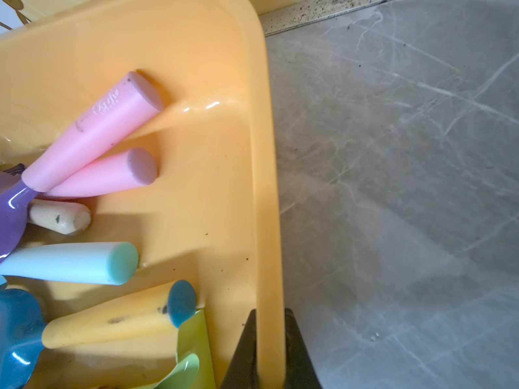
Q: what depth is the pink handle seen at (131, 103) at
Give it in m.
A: Roughly 0.122 meters.
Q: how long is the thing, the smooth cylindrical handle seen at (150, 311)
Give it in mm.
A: Roughly 101 millimeters.
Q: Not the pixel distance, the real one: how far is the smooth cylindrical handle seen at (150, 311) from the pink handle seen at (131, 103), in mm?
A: Roughly 109 millimeters.
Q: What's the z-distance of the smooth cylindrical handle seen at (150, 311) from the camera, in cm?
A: Roughly 12.2 centimeters.
